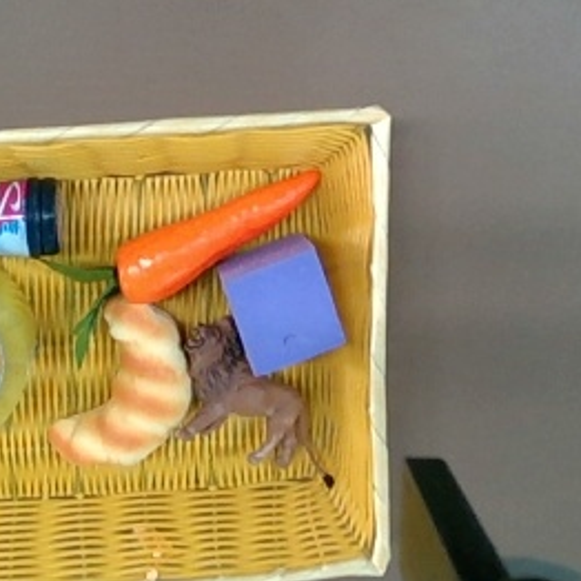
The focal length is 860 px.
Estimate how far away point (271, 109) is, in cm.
55.4
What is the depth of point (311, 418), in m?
0.571
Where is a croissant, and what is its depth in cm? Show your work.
Position in the image: (131, 389)
Edges: (99, 464), (167, 313)
Span in pixels = √((167 − 99)² + (464 − 313)²) = 166 px
Actual span ≈ 10.6 cm
Distance from the camera = focal length × actual span ÷ span in pixels = 860 × 10.6 ÷ 166 = 54.9 cm
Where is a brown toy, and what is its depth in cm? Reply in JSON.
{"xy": [245, 406], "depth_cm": 55.0}
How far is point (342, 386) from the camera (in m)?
0.544
